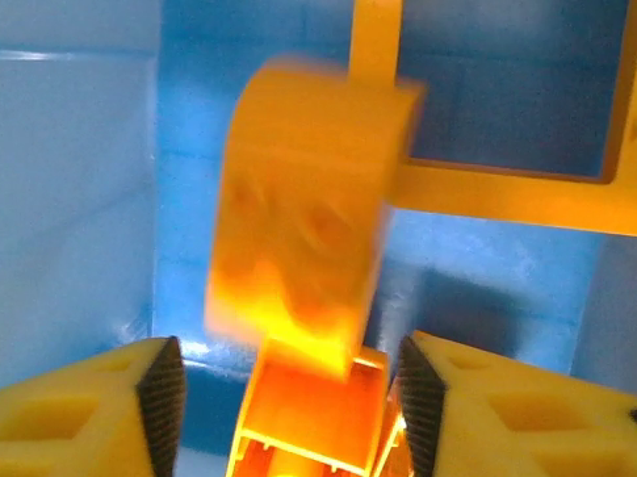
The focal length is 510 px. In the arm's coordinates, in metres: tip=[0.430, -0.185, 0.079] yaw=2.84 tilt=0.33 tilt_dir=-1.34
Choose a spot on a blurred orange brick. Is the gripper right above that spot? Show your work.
Blurred orange brick: at (304, 239)
Spot straight below the gripper: (297, 343)
Offset right in the image ≈ 0.002 m
Offset up in the image ≈ 0.021 m
Image right, in the arm's axes = (cos(yaw), sin(yaw)) = (cos(2.84), sin(2.84)) = (-0.955, 0.297)
Image up, in the arm's axes = (-sin(yaw), cos(yaw)) = (-0.297, -0.955)
Move = offset right · image right + offset up · image up = 0.002 · (-0.955, 0.297) + 0.021 · (-0.297, -0.955) = (-0.008, -0.019) m
Goal = tip + move = (0.430, -0.185) + (-0.008, -0.019) = (0.422, -0.204) m
Distance to move = √((-0.008)² + (-0.019)²) = 0.021 m
Lined up (within 0.02 m)? 0.021 ≥ 0.02, so no
